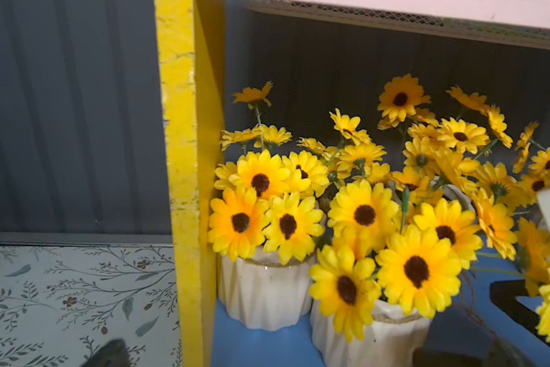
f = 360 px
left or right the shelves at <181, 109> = left
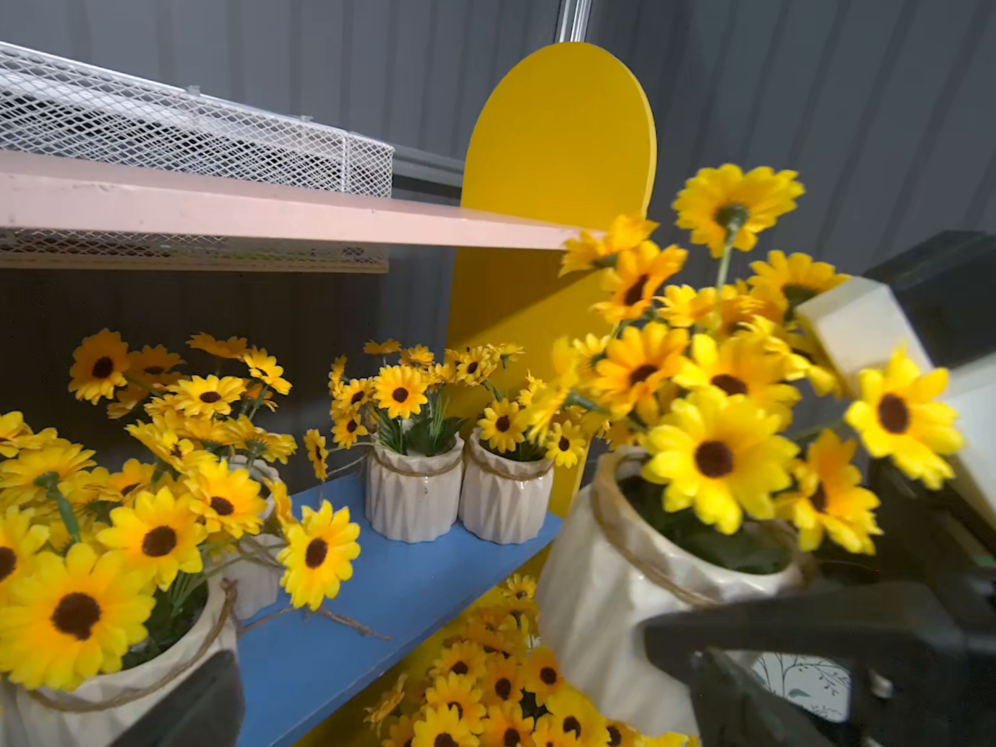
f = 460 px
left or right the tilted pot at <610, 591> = right
